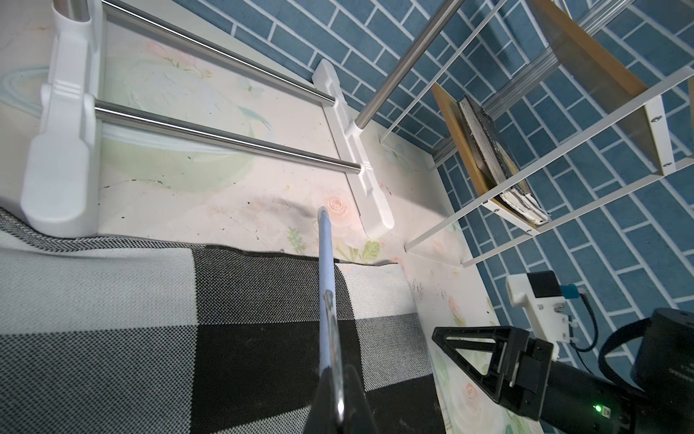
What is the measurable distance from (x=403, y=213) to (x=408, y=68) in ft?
0.822

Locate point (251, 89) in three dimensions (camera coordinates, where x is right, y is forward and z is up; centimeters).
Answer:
(-14.9, 40.6, 22.2)

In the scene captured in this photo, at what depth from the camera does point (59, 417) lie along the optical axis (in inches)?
5.55

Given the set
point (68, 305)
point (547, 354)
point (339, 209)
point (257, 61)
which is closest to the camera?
point (68, 305)

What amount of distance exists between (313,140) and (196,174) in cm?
22.0

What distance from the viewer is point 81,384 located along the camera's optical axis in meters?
0.151

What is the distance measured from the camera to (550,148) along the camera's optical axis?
573 millimetres

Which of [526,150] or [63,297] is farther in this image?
[526,150]

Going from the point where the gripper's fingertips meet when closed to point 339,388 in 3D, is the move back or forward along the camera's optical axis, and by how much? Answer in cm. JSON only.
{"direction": "back", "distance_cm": 1.8}

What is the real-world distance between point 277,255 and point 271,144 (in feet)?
0.489

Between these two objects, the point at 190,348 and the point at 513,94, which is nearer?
the point at 190,348

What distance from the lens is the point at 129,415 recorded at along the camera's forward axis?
6.16 inches

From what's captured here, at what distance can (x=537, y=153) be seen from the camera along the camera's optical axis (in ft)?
1.938

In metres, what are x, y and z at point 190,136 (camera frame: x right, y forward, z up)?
(-0.169, 0.275, 0.101)

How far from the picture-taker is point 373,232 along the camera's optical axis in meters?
0.412

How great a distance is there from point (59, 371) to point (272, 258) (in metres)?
0.169

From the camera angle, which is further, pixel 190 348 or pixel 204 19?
pixel 204 19

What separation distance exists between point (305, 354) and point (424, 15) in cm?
61.7

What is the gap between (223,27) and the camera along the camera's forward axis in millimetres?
454

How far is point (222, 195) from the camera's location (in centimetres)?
29.3

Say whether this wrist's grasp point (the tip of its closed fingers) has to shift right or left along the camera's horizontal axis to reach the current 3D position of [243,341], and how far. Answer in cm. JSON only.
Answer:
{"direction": "left", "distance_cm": 8.5}

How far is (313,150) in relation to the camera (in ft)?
1.423

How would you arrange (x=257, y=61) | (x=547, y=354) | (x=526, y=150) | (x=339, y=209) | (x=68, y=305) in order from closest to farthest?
(x=68, y=305) < (x=547, y=354) < (x=339, y=209) < (x=257, y=61) < (x=526, y=150)

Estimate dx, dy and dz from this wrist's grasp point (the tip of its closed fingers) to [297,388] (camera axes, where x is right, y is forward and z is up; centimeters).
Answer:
(-3.9, 12.8, -8.5)

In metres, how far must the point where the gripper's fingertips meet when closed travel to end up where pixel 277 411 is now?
0.153

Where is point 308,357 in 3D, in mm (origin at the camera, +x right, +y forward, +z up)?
(-31, 241, -117)

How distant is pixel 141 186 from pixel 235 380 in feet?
0.653
